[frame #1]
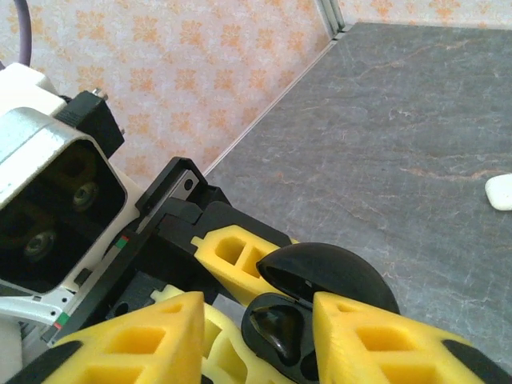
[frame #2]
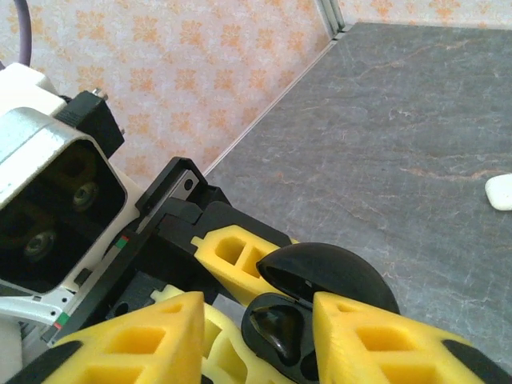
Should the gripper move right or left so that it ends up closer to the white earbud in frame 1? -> right
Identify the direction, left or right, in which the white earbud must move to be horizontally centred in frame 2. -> left
